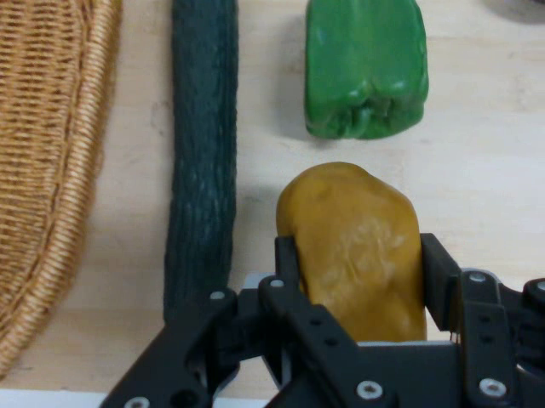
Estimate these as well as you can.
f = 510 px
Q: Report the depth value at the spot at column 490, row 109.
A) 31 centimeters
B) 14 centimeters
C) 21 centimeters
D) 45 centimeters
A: A
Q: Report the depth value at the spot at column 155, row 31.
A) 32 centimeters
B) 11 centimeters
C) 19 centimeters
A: A
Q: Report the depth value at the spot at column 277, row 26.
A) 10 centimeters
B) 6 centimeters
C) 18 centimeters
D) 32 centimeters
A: D
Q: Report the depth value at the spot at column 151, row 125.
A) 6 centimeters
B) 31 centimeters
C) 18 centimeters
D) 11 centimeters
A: B
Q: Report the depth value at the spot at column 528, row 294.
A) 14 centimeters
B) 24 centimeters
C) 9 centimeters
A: A
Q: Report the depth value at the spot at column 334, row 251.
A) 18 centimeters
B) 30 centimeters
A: A
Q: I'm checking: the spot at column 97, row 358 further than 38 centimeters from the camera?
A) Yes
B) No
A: B
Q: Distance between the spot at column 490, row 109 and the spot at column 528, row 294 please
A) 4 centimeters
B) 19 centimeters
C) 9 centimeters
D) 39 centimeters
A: B
